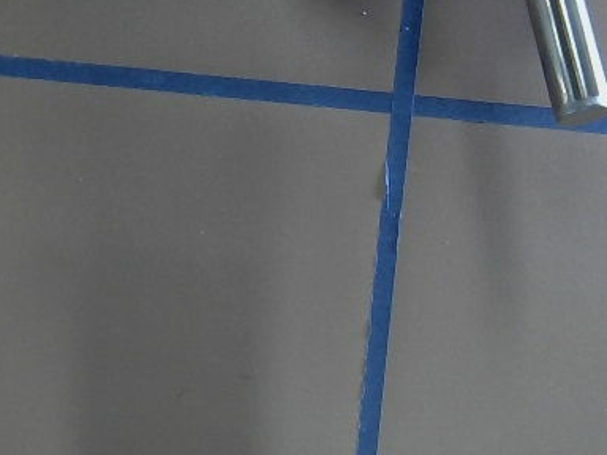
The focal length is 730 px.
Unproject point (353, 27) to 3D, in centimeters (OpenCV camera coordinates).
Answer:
(2.4, -9.7, 35.9)

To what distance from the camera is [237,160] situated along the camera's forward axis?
0.36m

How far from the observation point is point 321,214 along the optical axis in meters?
0.36

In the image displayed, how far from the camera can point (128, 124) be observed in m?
0.36

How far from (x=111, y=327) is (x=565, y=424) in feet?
0.74

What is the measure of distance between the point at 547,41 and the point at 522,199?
120mm

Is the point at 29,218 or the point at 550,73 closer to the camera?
the point at 550,73

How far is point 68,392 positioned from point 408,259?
7.04 inches

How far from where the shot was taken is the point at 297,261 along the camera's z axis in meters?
0.36

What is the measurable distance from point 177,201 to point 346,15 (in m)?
0.12

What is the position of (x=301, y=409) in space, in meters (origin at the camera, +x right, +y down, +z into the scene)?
(-0.001, 0.090, 0.356)

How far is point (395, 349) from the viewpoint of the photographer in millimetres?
353

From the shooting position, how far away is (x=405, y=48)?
35.7cm

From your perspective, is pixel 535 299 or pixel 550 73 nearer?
pixel 550 73

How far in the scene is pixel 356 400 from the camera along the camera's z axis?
0.35 m

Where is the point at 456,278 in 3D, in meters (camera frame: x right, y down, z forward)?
(0.074, 0.025, 0.352)

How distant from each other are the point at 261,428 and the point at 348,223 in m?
0.11

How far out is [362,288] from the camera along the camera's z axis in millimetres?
355

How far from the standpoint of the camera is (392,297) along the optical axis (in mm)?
354

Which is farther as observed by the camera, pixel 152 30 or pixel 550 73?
pixel 152 30

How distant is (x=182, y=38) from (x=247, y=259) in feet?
0.37
